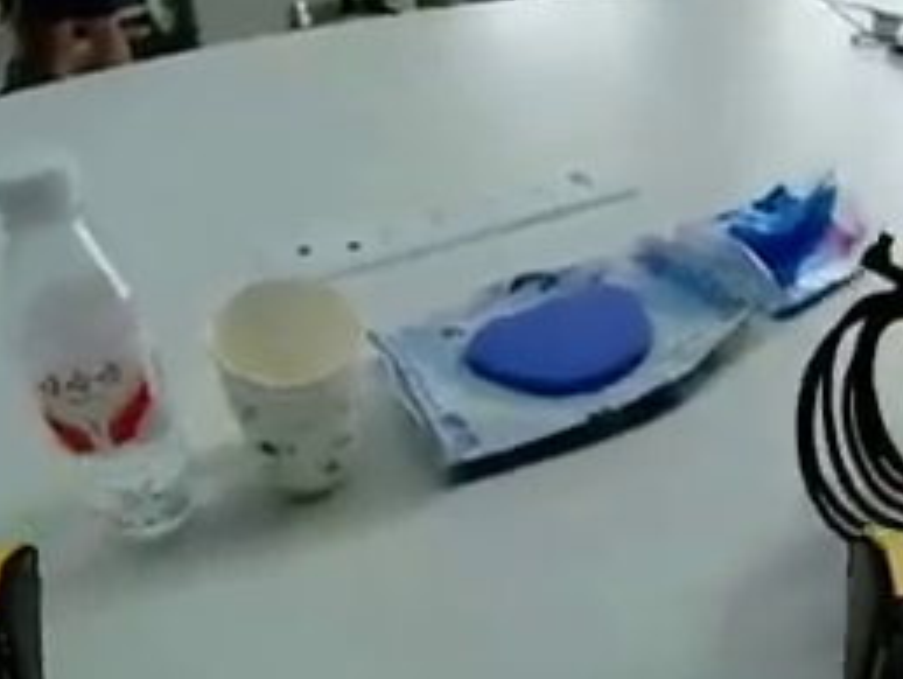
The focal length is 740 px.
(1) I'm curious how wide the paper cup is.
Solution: Around 2.1 inches.
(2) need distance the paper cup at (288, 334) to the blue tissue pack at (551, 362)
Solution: Around 5.4 inches.
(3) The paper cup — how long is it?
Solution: Around 3.7 inches.
